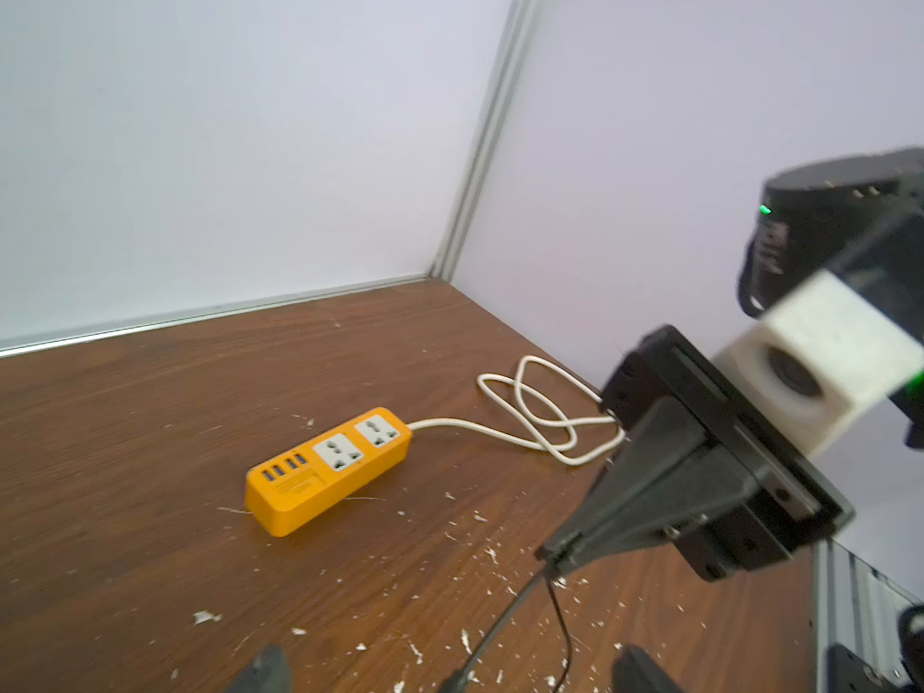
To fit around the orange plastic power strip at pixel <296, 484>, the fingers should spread 2 in.
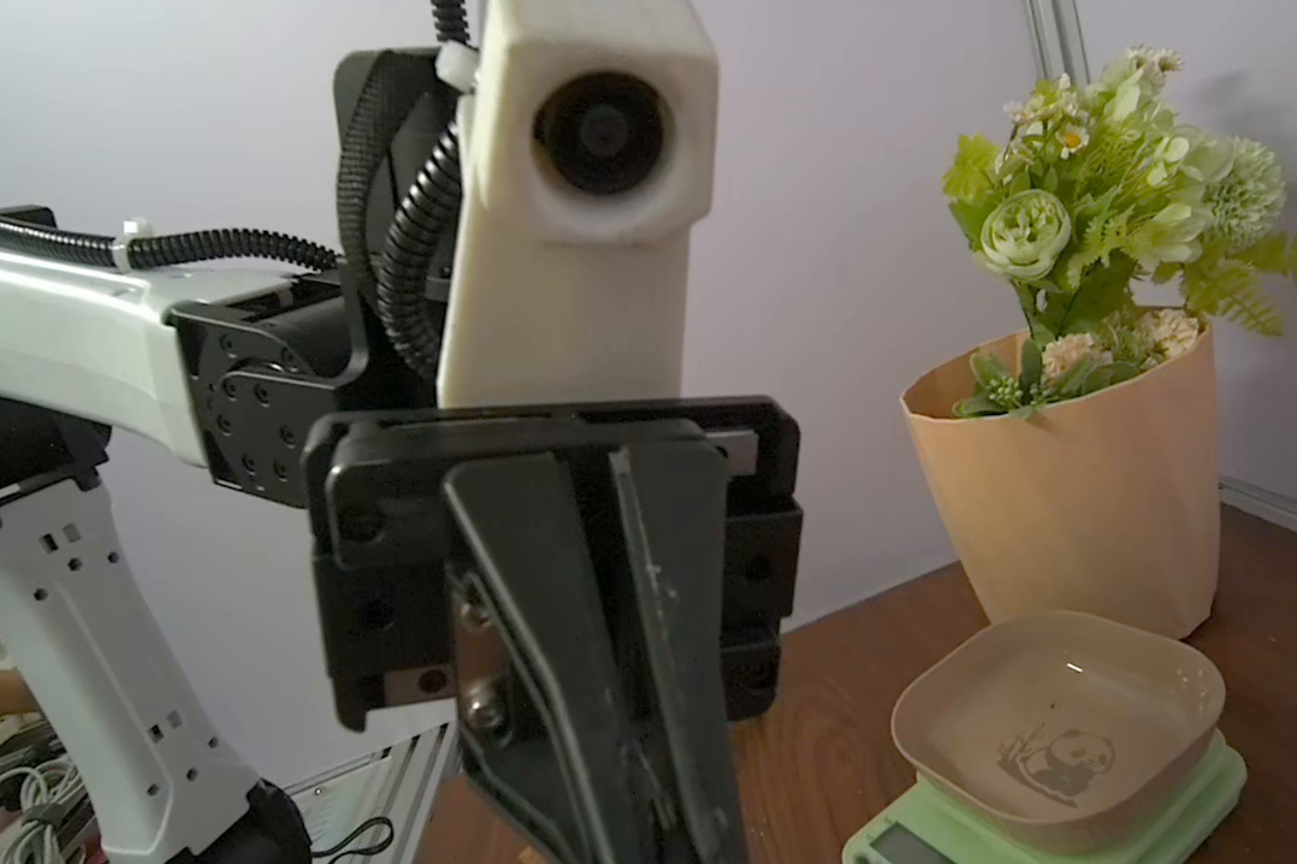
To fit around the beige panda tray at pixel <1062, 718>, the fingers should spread 5 in.
